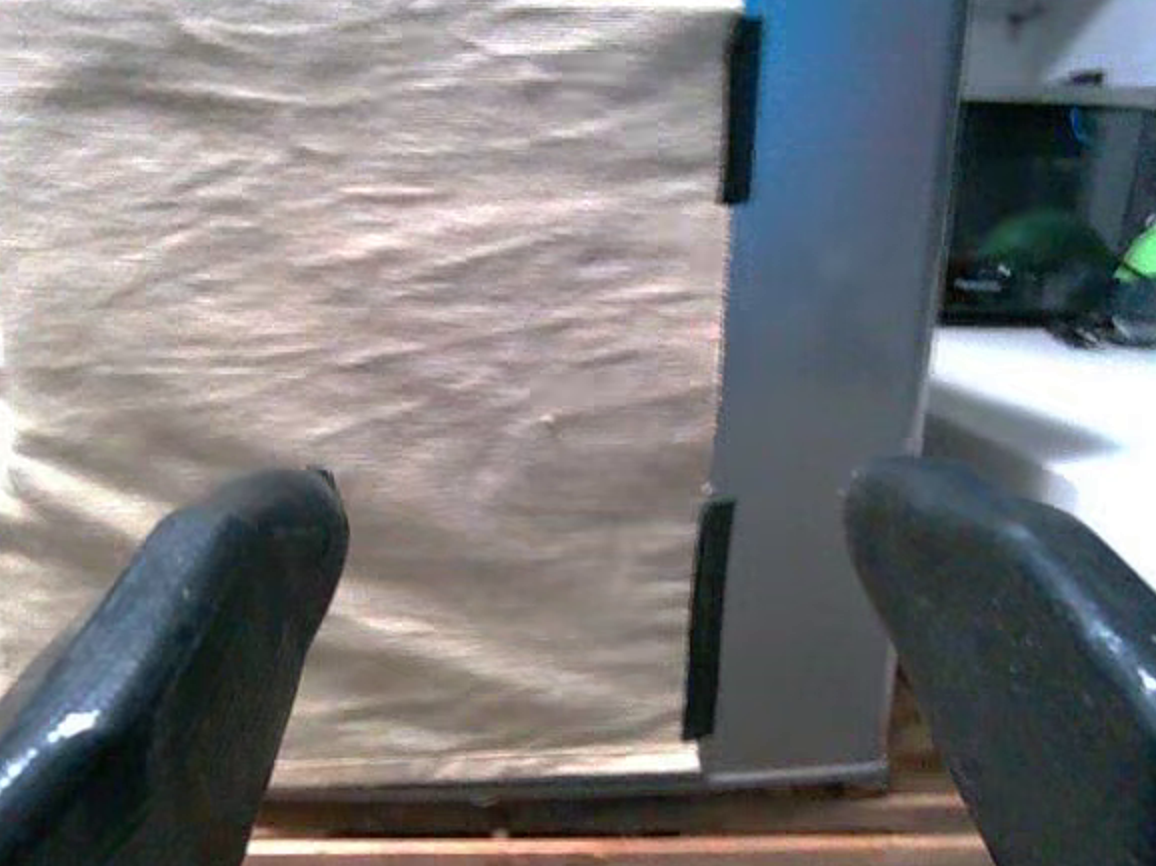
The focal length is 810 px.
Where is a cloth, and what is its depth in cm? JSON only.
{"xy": [351, 201], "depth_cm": 33.2}
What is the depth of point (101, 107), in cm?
32.4
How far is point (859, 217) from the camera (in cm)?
34.7
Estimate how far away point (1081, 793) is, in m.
0.063
